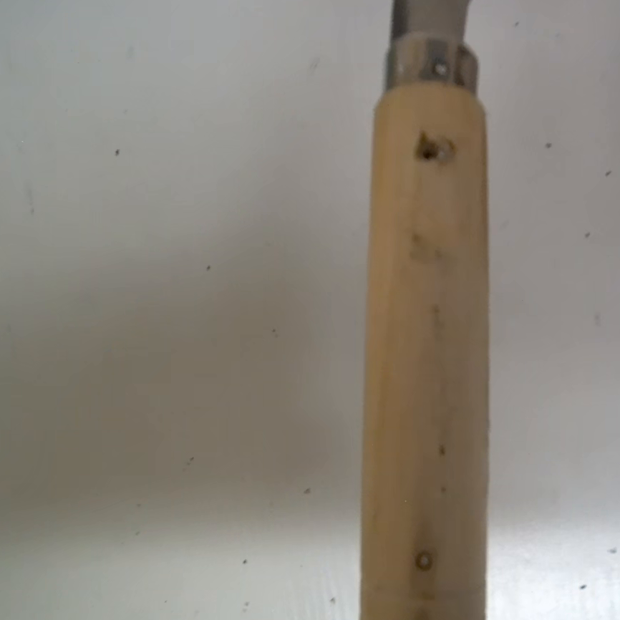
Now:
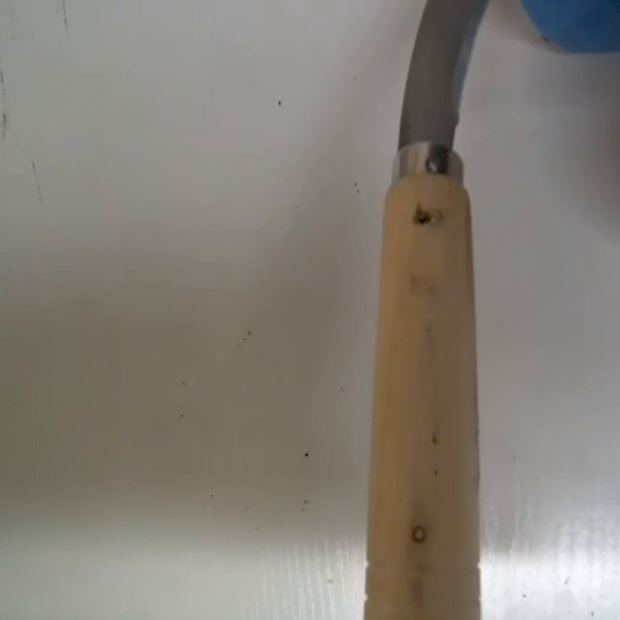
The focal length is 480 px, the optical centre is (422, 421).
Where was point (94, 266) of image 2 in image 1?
[65, 399]
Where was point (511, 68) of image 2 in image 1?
hidden
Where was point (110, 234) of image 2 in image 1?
[78, 372]
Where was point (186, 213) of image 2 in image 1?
[141, 352]
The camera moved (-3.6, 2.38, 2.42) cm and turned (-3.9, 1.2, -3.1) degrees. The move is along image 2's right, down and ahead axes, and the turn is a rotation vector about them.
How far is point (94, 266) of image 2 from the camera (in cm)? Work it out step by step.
Match in image 1: (65, 399)
Lens distortion: small, but non-square pixels can throw off triangulation
Depth ≈ 18.6 cm
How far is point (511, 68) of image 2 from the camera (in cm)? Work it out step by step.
Match in image 1: hidden, so can't triangulate
Depth ≈ 16.0 cm
